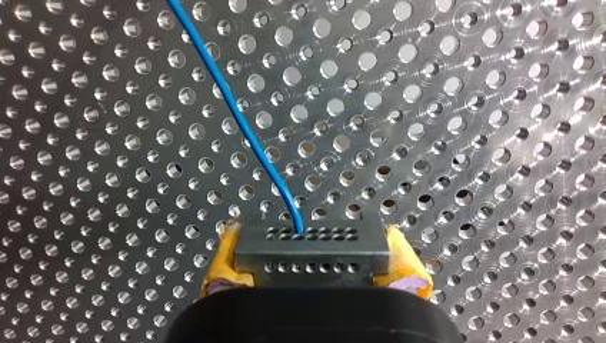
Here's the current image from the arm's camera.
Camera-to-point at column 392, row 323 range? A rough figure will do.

8 cm

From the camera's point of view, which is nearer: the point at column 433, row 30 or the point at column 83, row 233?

the point at column 433, row 30

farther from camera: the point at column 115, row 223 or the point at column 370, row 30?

the point at column 115, row 223

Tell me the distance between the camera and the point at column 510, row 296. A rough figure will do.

25 cm

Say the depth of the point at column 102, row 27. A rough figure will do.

23 cm

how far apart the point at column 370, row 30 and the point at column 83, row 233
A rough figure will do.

21 cm

